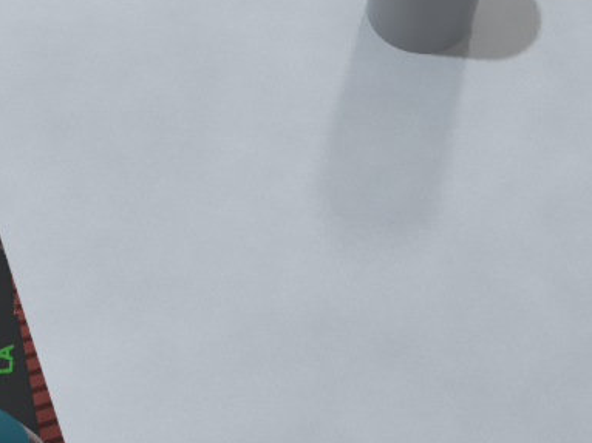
- the surface at (561, 124) camera distance: 27.0 centimeters.
- the surface at (260, 193) observed depth: 26.1 centimeters.
- the surface at (428, 185) range from camera: 26.1 centimeters.
- depth of the surface at (496, 263): 24.9 centimeters.
- depth to the surface at (319, 25): 28.7 centimeters.
- farther object (the surface at (22, 328) | the surface at (530, 252)): The surface at (22, 328).
- Euclidean distance the surface at (428, 185) to the surface at (260, 193): 5.0 centimeters.
